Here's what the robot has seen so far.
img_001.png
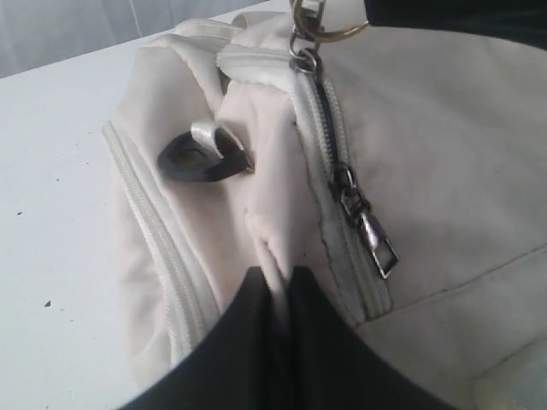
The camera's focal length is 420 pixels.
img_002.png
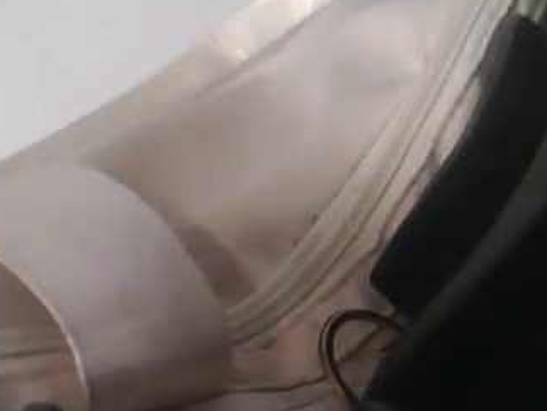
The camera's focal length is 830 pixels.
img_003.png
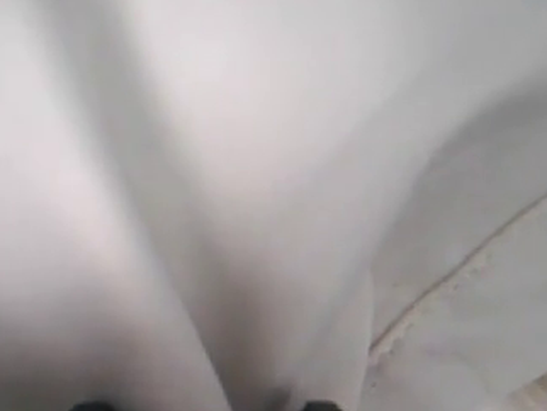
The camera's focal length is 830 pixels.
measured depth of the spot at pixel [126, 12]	12.2 cm
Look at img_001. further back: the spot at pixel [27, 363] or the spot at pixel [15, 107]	The spot at pixel [15, 107]
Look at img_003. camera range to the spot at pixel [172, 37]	12.6 cm
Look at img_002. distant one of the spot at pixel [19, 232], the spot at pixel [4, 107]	The spot at pixel [4, 107]
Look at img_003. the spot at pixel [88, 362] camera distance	11.4 cm
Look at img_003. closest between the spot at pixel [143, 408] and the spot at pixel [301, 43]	The spot at pixel [143, 408]
